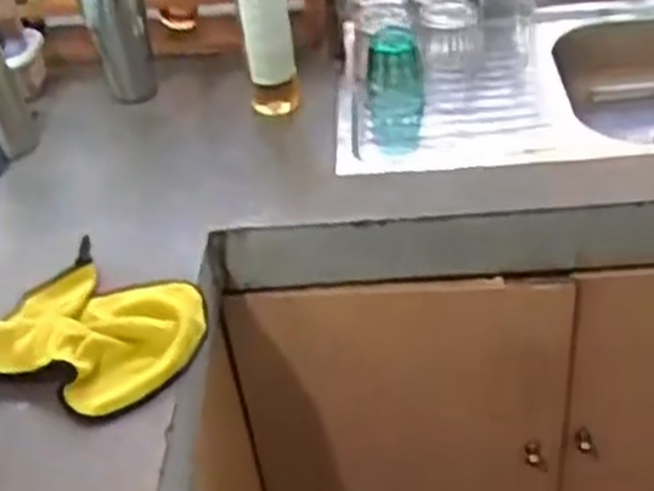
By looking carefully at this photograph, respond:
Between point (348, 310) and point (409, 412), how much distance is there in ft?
0.66

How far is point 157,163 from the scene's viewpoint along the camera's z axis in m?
1.12

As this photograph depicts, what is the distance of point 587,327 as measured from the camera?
1.08 m

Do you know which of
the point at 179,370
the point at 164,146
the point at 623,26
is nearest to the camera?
the point at 179,370

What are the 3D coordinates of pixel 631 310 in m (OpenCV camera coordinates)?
(0.368, 0.079, 1.056)

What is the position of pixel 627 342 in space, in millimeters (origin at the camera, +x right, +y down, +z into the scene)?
(376, 121, 1093)

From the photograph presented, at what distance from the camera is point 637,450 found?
1.21 metres

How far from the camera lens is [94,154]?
114.6 centimetres

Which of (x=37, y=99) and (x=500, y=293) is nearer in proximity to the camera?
(x=500, y=293)

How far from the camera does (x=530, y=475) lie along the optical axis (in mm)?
1241

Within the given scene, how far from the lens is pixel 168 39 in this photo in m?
1.40

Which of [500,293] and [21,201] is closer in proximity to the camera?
[500,293]

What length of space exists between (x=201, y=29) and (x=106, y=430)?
76.3cm

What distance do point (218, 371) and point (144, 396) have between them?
33.7 cm

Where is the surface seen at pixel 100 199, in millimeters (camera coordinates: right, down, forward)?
(-296, -59, 1178)

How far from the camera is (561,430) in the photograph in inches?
46.87

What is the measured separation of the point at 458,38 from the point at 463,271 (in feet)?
1.32

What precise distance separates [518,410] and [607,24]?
0.62 m

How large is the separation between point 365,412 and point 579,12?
0.72 meters

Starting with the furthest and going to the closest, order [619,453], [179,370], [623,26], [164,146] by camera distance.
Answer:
[623,26] → [619,453] → [164,146] → [179,370]

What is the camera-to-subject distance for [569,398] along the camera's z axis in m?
1.16

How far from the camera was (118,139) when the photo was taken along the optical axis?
1122mm

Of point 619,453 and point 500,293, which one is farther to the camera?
point 619,453
